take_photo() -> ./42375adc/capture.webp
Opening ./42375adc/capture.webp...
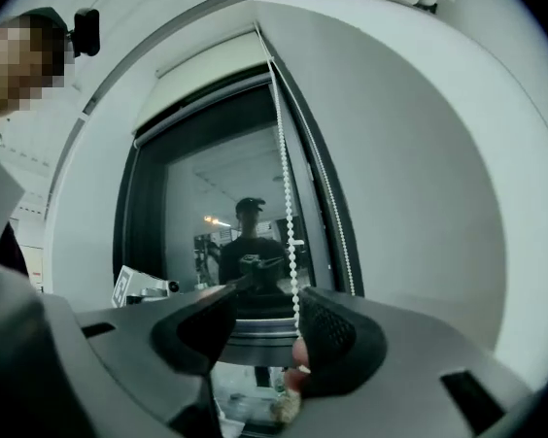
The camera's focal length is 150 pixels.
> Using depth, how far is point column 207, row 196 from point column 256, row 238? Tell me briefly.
I'd say 19.5 centimetres.
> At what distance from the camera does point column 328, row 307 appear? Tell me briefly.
Looks like 6.4 centimetres.
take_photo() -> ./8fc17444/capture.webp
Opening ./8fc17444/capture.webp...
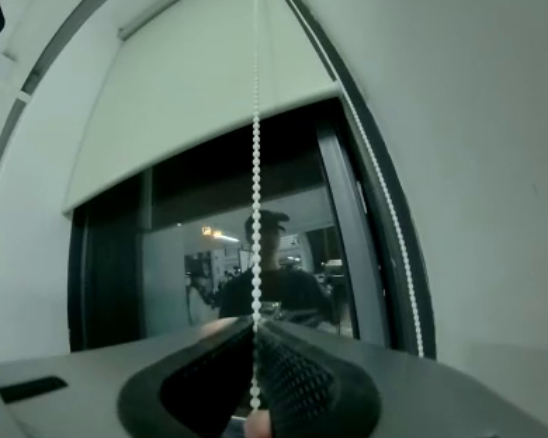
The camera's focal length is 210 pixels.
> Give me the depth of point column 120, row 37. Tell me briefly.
Roughly 70.2 centimetres.
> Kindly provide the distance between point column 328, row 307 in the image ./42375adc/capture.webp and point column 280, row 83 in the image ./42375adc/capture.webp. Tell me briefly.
Straight line: 62.8 centimetres.
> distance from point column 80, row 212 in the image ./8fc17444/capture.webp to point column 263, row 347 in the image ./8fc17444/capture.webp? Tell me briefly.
approx 68.9 centimetres
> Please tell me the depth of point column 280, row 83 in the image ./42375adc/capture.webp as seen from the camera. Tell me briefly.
Looks like 40.6 centimetres.
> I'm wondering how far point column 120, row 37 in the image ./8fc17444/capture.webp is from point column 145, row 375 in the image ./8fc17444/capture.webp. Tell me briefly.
Looks like 137.7 centimetres.
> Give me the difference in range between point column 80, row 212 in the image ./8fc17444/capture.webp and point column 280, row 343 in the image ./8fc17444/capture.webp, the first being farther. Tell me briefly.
Point column 80, row 212 in the image ./8fc17444/capture.webp is farther by 40.1 centimetres.
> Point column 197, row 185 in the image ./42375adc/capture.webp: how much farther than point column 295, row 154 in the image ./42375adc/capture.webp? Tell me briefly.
It's 7.1 centimetres deeper.
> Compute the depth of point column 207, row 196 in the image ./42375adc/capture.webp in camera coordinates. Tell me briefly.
Around 40.0 centimetres.
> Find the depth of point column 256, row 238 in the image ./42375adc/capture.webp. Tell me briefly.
I'd estimate 35.6 centimetres.
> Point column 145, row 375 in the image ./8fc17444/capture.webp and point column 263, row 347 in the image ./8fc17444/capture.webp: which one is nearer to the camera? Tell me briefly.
Point column 145, row 375 in the image ./8fc17444/capture.webp is in front.
